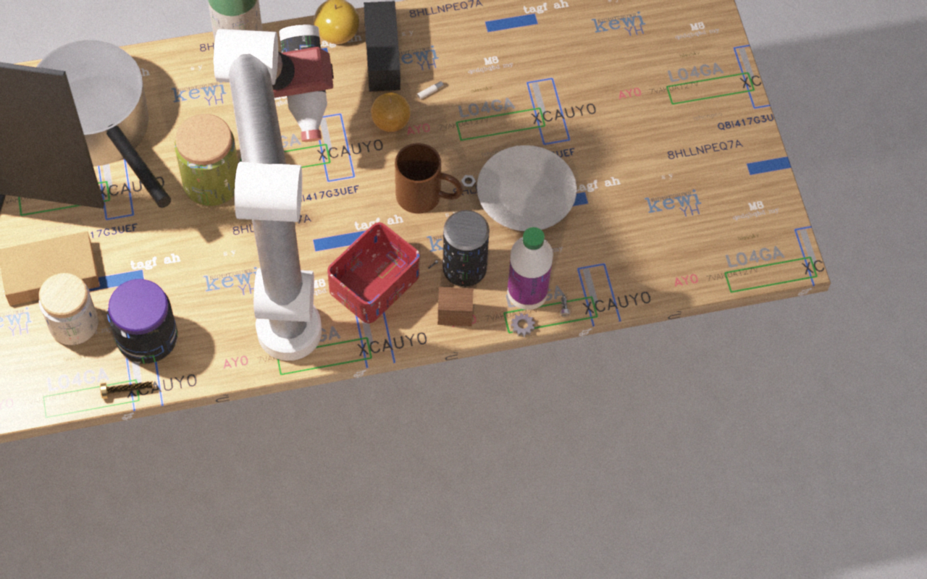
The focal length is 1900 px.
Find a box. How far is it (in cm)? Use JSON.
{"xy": [45, 263], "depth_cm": 277.1}
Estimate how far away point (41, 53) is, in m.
3.76
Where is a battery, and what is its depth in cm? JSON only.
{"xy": [430, 90], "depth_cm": 295.5}
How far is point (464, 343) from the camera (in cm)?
276.5
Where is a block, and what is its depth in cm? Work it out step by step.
Pixel: (455, 306)
Edge pixels: (454, 325), (456, 288)
Span in pixels = √((456 − 454)² + (325 − 288)²) = 37 px
Physical span ≈ 5.5 cm
Distance from the camera = focal length × physical span ÷ span in pixels = 1900 × 5.5 ÷ 37 = 282.4 cm
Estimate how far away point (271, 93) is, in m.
2.49
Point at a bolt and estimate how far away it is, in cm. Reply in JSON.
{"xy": [123, 388], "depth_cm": 270.5}
